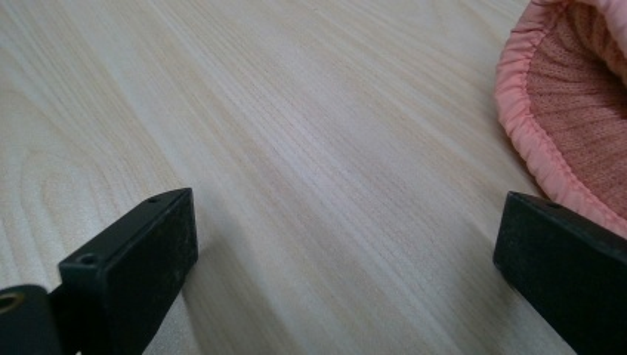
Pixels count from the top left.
What's the z-distance of the spot at 107,92 from the camera (cm)?
Answer:
12.9
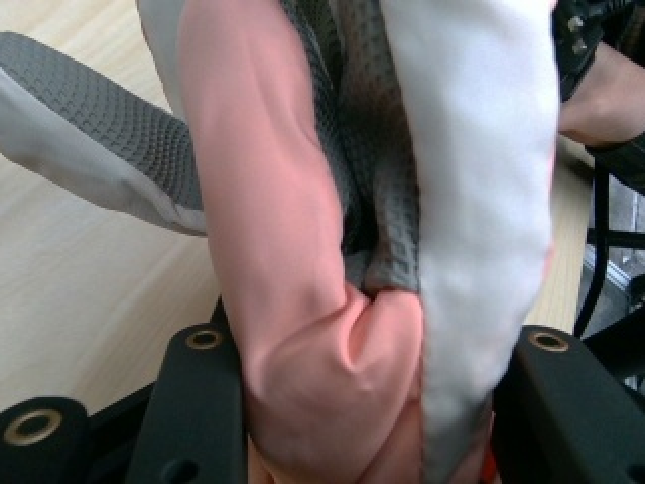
What's the z-distance of the spot at 579,192 from the camera (cm)?
Answer:
36.2
